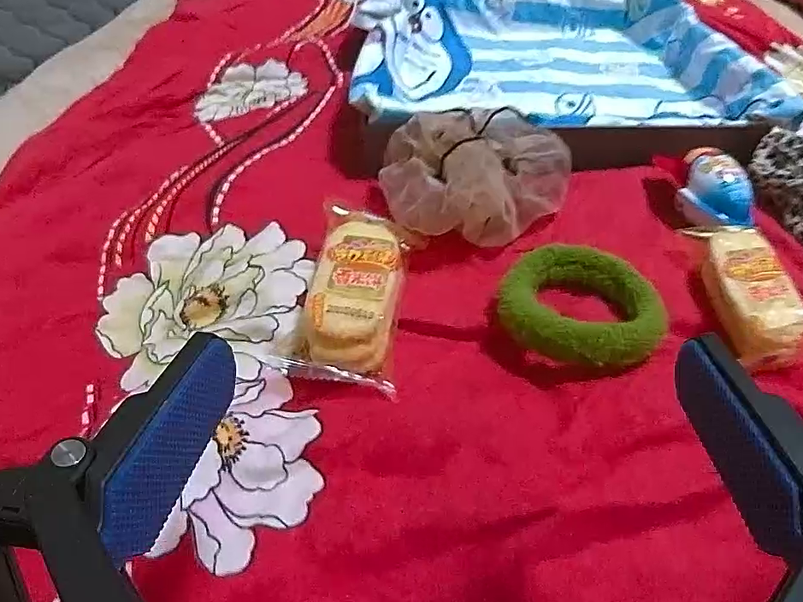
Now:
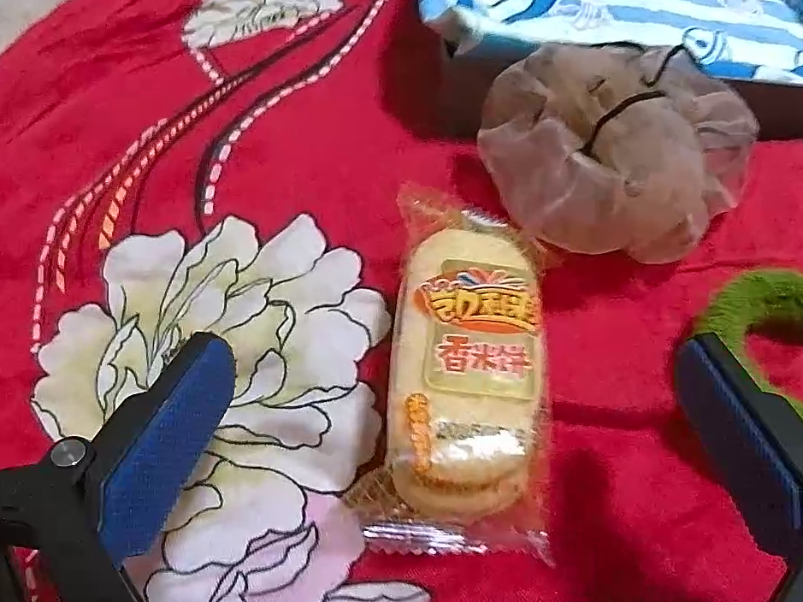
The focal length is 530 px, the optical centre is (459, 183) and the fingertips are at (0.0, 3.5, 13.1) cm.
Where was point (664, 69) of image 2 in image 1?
[490, 122]
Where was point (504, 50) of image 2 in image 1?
[396, 119]
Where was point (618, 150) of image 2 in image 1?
[451, 173]
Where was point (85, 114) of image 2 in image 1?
[130, 163]
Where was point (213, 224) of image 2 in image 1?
[218, 228]
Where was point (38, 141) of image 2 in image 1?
[96, 179]
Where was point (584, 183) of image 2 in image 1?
[431, 194]
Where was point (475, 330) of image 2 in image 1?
[356, 267]
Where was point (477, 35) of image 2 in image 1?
[379, 111]
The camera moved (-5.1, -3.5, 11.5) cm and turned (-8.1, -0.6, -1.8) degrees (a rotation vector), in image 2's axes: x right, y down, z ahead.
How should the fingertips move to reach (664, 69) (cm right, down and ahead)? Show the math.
Same point in image 1: (490, 122)
Lens distortion: too large to triangulate
Depth ≈ 17.5 cm
Right of the camera ≈ 7.3 cm
Down from the camera ≈ -4.0 cm
From the fingertips = (right, down, depth) − fingertips = (7.3, -4.0, 17.5) − (0.0, 3.5, 13.1) = (7.3, -7.5, 4.4) cm
Would closing now pinch that exact spot? no
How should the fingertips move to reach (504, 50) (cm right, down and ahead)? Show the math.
Same point in image 1: (396, 119)
Lens distortion: small
Without the rotation = (396, 119) rotated by (8.1, 0.6, 1.8) degrees = (403, 39)
Shift in x = 403 − 504 = -101 px
Pixels from centre = 403 − 459 = -56 px
Depth = (focal length × move right − pixels from centre × move ahead) ÷ shift = (530 × (-5.1) − (-56) × 11.5) ÷ (-101) = (-2703 − (-644)) ÷ (-101) = -2059 ÷ (-101) = 20.4 cm
Right of the camera ≈ 1.8 cm
Down from the camera ≈ -5.3 cm
From the fingertips = (right, down, depth) − fingertips = (1.8, -5.3, 20.4) − (0.0, 3.5, 13.1) = (1.8, -8.8, 7.3) cm
Would closing now pinch that exact spot? no
